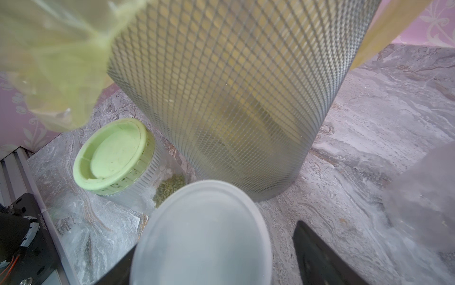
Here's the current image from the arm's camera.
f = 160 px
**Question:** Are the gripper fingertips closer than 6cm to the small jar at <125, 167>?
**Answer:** nope

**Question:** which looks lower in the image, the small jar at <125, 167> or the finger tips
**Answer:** the finger tips

